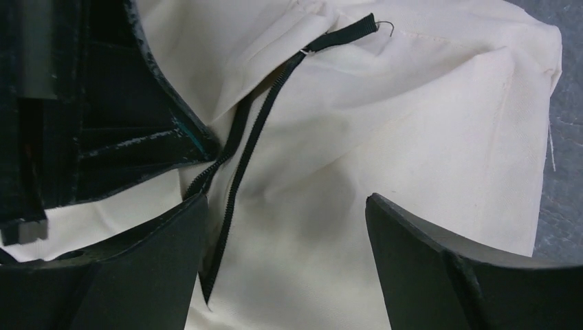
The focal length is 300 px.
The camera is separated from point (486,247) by 8.3 cm.
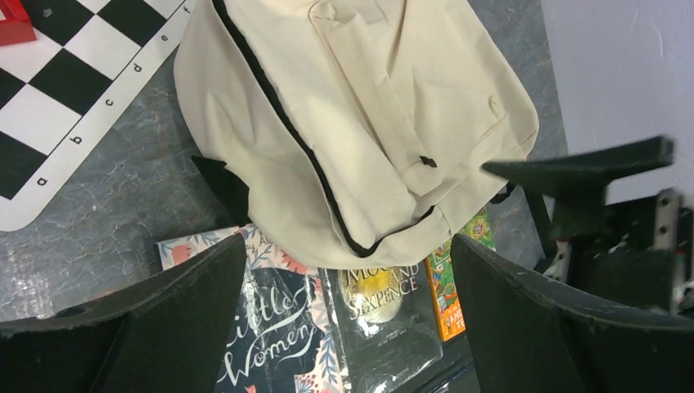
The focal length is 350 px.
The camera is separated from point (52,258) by 24.8 cm.
